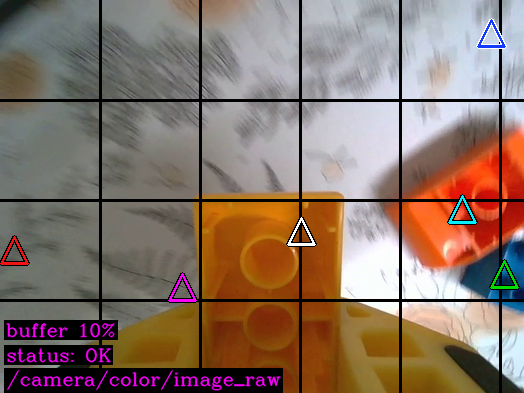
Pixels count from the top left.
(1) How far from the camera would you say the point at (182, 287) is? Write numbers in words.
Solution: fifteen centimetres
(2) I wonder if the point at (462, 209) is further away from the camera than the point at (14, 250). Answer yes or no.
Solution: no
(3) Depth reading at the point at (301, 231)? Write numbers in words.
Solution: eight centimetres
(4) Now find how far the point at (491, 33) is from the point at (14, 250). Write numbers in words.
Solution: twenty-four centimetres
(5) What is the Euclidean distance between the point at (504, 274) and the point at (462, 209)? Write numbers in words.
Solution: three centimetres
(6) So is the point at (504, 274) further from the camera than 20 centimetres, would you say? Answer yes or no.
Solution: no
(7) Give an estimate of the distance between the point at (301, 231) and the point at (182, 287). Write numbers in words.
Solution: nine centimetres
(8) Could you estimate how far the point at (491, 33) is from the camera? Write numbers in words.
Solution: fourteen centimetres
